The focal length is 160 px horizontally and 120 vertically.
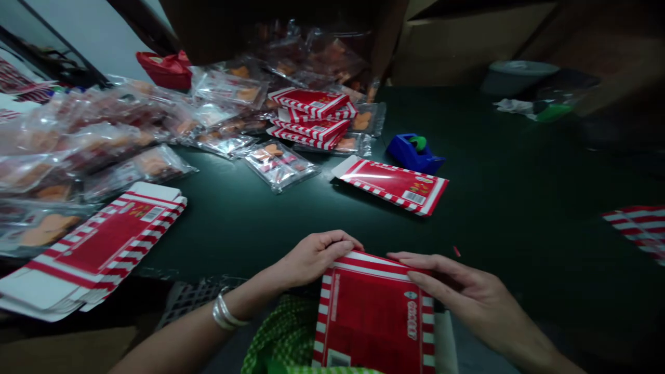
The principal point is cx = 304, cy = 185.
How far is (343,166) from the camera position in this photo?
1.379ft

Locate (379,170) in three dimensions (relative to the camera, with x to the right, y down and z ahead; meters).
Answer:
(0.182, -0.048, 0.400)

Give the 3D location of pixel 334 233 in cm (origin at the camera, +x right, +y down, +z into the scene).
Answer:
(4.2, 9.0, 23.3)

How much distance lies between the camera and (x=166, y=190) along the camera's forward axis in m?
0.383

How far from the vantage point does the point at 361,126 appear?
55.4 centimetres

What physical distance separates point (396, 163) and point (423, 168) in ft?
0.257

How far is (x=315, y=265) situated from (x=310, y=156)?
0.377m

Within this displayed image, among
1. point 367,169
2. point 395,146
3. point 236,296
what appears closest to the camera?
point 236,296

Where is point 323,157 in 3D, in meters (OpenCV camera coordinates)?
(0.056, -0.111, 0.483)

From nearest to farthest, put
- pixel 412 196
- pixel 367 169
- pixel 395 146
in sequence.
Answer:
pixel 412 196
pixel 367 169
pixel 395 146

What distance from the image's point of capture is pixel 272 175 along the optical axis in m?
0.435

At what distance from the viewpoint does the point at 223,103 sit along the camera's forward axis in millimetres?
569

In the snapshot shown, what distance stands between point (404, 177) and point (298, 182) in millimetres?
249

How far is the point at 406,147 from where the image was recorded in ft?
1.391

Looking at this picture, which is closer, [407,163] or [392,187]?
[392,187]

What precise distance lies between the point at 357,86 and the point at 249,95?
0.474 metres

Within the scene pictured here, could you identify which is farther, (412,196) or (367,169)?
(367,169)

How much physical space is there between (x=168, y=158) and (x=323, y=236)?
1.608 feet

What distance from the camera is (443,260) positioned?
184 millimetres

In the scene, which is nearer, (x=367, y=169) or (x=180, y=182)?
(x=367, y=169)

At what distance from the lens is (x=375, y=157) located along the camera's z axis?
1.689 feet

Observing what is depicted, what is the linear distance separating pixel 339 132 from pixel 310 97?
6.74 inches

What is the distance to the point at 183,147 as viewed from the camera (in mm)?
531
